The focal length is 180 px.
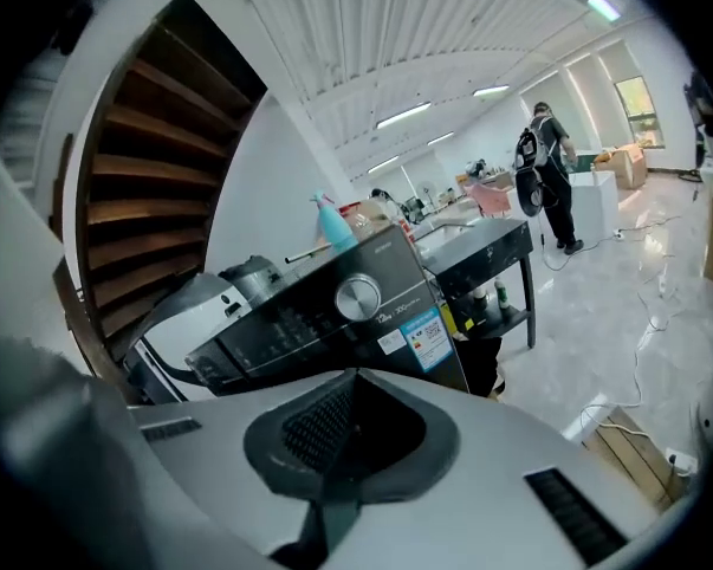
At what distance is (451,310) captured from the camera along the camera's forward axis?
773mm

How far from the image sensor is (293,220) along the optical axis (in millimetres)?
1590

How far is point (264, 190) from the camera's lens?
1459 mm

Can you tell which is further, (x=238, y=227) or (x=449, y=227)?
(x=238, y=227)

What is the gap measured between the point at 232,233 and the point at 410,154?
6412mm

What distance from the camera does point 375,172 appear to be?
5441mm

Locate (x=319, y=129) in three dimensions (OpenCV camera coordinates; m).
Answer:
(-0.628, -2.664, 2.436)

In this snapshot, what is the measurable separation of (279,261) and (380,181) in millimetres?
5343

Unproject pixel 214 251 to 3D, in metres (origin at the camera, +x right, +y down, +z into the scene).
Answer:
(-1.487, -0.350, 1.560)

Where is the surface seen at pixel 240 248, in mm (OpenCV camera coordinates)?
(-1168, -361, 1591)

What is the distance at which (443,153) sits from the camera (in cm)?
517.5

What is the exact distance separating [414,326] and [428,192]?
22.784 feet

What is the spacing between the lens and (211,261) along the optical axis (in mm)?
1589

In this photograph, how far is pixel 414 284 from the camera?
259 millimetres

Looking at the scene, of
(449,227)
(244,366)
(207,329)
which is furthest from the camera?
(449,227)

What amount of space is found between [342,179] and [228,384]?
2241 mm

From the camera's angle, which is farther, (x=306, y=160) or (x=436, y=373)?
(x=306, y=160)

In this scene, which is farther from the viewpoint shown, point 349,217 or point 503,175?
point 503,175

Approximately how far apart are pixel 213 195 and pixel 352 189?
65.78 inches

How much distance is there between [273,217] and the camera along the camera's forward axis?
5.083 feet

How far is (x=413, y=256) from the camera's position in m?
0.250

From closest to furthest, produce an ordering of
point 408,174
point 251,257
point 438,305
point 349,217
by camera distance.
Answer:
1. point 438,305
2. point 349,217
3. point 251,257
4. point 408,174

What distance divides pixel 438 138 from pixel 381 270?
24.008ft
